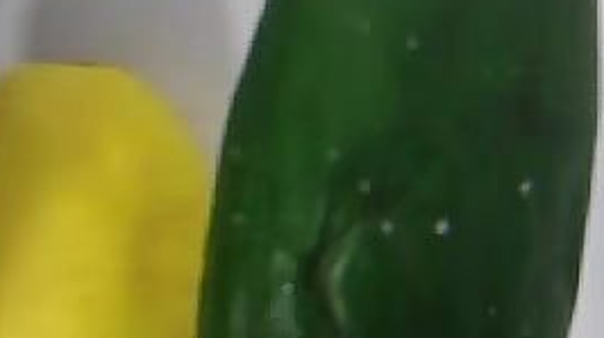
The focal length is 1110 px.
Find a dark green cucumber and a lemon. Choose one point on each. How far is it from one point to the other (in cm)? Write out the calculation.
Dark green cucumber: pixel (407, 164), depth ≈ 9.9 cm
Lemon: pixel (69, 221), depth ≈ 19.7 cm
Gap across the image ≈ 5.7 cm
Depth gap = 19.7 - 9.9 = 9.8 cm
Straight-line distance = √(gap across the image² + depth gap²) = √(5.7² + 9.8²) = 11.3 cm
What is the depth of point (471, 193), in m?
0.101
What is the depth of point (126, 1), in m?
0.208
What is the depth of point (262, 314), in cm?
10.1
